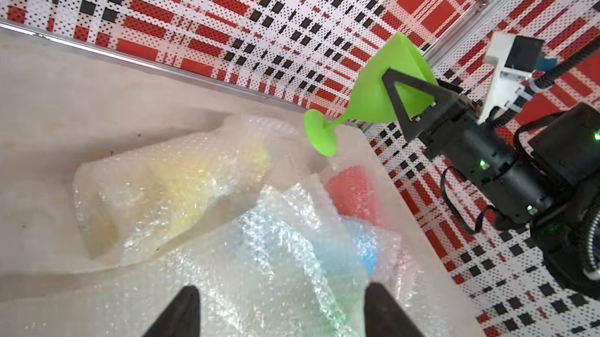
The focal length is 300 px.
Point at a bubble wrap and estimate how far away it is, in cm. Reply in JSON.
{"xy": [145, 192], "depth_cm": 27.2}
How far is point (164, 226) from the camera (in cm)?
28.2
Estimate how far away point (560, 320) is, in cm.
58.8
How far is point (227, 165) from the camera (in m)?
0.355
